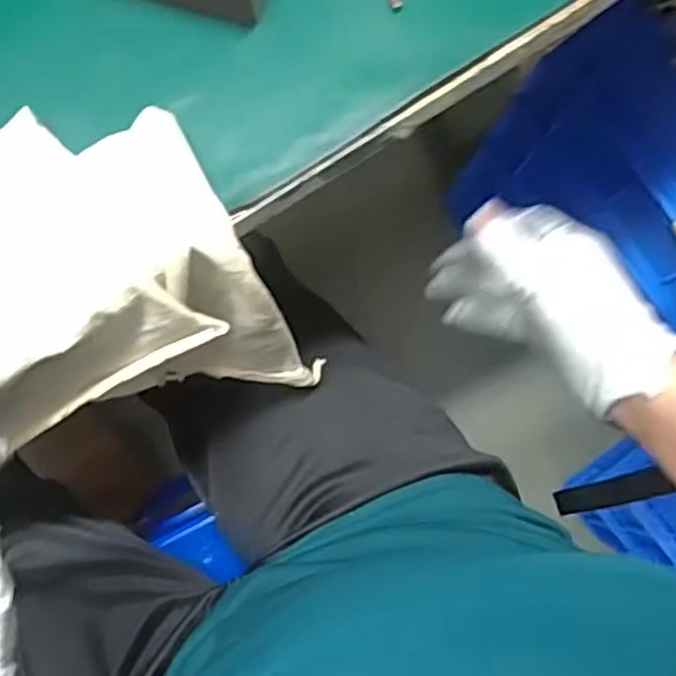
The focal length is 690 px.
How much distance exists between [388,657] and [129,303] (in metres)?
0.186

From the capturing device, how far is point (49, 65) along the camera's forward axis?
1.086ft

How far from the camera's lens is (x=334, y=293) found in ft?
3.989

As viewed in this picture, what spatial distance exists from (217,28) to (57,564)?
0.358m

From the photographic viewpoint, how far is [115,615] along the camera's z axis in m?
0.443

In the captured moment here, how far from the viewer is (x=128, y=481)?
3.108 ft

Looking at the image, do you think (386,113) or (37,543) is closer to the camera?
(386,113)

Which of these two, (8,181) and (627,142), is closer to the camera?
(8,181)

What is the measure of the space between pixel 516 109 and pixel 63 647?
0.678m

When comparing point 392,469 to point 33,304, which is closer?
point 33,304

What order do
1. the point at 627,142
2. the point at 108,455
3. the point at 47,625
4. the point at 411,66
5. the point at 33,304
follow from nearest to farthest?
the point at 33,304 < the point at 411,66 < the point at 47,625 < the point at 627,142 < the point at 108,455

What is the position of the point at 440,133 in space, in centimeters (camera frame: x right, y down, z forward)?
(13.8, -30.0, 112.9)

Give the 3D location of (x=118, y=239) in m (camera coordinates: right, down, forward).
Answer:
(-0.100, -0.044, 0.304)

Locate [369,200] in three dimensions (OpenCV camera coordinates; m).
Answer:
(0.036, -0.213, 1.160)

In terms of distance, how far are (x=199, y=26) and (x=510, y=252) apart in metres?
0.203

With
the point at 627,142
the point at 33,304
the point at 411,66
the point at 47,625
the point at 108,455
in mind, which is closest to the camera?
the point at 33,304

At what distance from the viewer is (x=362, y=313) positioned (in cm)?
121.4

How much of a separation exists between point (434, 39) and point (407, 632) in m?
0.250

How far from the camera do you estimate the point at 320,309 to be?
1.841 ft

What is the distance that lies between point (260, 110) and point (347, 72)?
0.042m

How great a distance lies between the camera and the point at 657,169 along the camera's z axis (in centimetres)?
68.4

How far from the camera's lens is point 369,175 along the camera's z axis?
1143mm

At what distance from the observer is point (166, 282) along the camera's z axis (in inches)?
12.39
